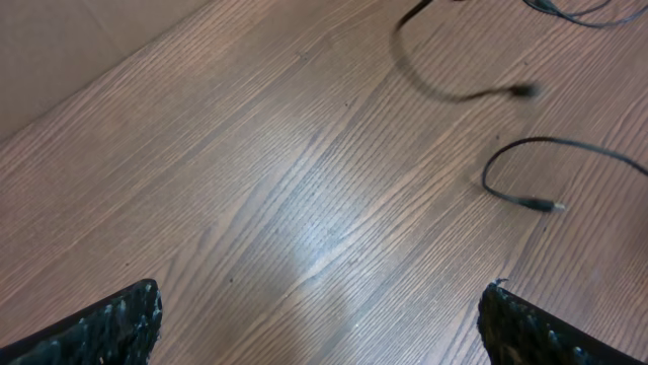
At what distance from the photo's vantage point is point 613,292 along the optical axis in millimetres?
412

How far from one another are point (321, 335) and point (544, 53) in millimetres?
519

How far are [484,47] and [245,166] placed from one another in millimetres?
396

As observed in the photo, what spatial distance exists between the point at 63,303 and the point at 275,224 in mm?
250

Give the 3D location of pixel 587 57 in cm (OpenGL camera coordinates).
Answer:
(40.5, 19.4, -50.2)

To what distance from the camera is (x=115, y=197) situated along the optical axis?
0.398 metres

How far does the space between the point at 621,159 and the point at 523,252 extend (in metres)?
0.211

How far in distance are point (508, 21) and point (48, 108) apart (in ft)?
2.192

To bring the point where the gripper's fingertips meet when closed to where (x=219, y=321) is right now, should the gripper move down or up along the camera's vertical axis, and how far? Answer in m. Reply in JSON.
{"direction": "down", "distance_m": 0.123}

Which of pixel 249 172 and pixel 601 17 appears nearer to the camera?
pixel 249 172

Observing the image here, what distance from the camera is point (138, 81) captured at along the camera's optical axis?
43.9 centimetres

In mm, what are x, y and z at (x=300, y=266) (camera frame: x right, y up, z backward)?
(-30, -99, -392)

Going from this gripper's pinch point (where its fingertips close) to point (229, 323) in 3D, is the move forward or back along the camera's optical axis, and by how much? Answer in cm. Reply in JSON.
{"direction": "forward", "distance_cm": 27.5}

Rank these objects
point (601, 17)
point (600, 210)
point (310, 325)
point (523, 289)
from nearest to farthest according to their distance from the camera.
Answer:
point (310, 325), point (523, 289), point (600, 210), point (601, 17)

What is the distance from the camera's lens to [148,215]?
1.296 feet

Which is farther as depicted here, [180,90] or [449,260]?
[180,90]

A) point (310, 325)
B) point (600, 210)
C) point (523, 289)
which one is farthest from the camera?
point (600, 210)

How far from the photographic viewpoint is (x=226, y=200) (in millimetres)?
406

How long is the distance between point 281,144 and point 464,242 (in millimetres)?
264

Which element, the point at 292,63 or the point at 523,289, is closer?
the point at 523,289

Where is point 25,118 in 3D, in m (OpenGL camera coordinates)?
(-0.375, 0.081, -0.408)

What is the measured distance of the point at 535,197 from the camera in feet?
1.434

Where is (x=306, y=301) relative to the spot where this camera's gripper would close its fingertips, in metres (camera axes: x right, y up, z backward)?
(-0.021, -0.104, -0.287)

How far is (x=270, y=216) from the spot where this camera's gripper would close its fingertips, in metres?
0.317

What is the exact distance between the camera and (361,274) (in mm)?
395

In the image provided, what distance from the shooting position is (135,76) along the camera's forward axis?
441mm

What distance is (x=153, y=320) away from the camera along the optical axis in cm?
9.2
